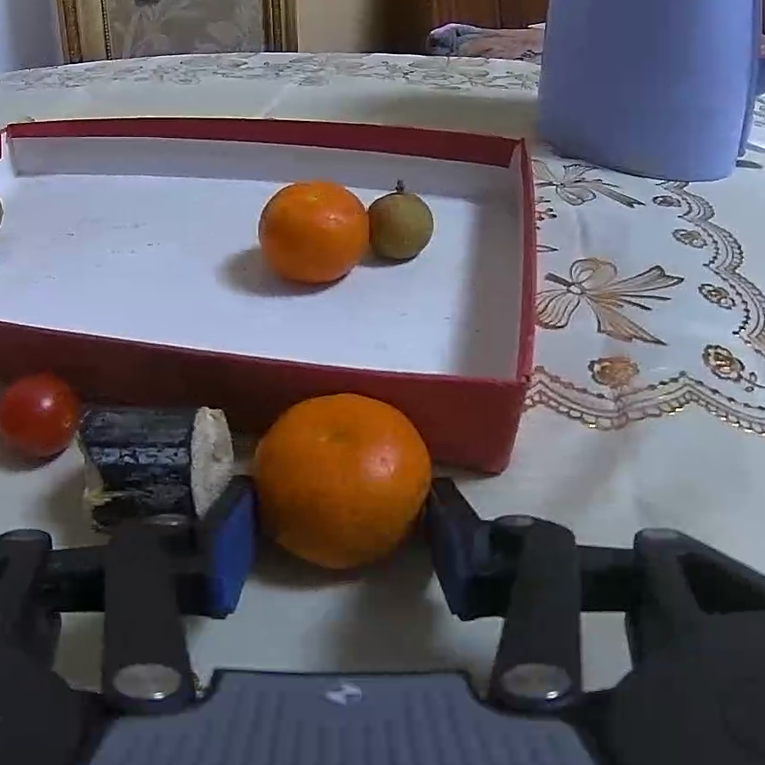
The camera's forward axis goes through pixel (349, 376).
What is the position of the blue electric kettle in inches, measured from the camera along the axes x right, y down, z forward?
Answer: (7.6, -6.1, 13.9)
